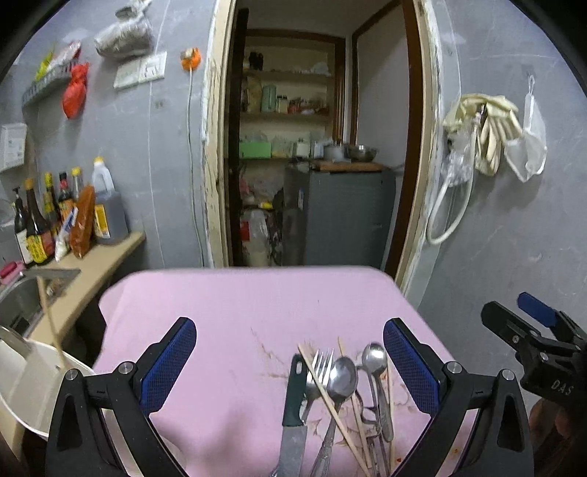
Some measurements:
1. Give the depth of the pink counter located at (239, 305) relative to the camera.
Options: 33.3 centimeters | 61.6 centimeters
33.3 centimeters
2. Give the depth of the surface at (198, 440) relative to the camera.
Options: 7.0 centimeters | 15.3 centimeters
15.3 centimeters
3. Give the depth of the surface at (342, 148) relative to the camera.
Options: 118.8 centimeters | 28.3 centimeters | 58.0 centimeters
118.8 centimeters
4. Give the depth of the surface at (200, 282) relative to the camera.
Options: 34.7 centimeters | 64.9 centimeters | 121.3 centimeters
34.7 centimeters
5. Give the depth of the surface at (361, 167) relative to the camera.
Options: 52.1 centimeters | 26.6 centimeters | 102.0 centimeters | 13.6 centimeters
102.0 centimeters
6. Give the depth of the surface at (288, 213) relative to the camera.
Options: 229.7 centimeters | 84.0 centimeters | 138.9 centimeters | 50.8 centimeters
138.9 centimeters
